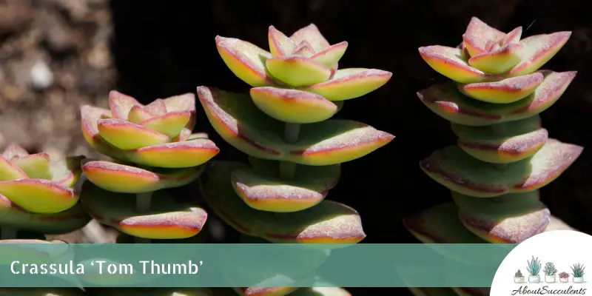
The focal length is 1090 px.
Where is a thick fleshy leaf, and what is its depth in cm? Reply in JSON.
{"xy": [270, 132], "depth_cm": 9.1}
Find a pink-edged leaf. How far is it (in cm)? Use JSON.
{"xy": [351, 83], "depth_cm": 8.7}
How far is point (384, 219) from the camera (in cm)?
11.4
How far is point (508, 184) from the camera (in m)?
0.09
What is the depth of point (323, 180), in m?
0.09
